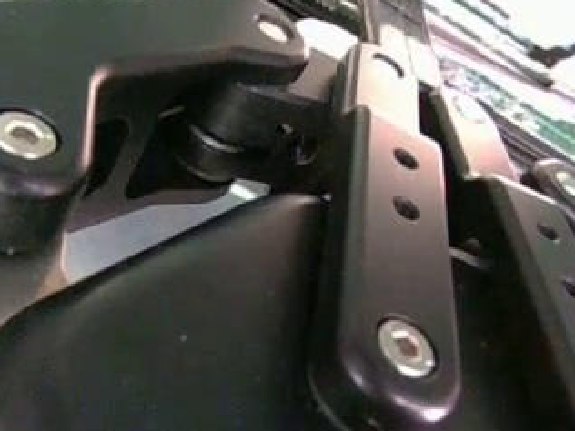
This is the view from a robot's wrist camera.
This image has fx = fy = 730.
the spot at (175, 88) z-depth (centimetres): 9.4
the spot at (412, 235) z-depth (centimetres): 8.0
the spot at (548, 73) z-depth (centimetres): 15.6
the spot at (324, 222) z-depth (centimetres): 8.3
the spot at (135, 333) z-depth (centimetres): 6.2
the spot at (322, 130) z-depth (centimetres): 10.7
